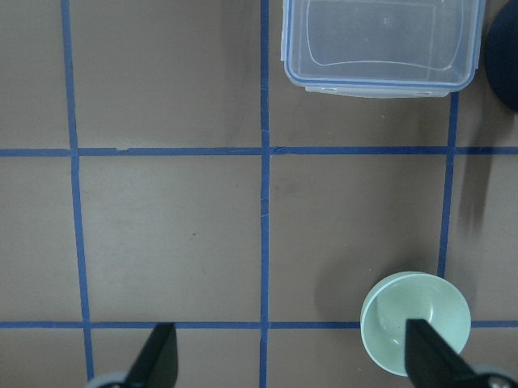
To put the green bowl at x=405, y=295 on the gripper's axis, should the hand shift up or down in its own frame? down
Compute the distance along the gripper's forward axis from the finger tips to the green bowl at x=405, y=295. 13.1 inches
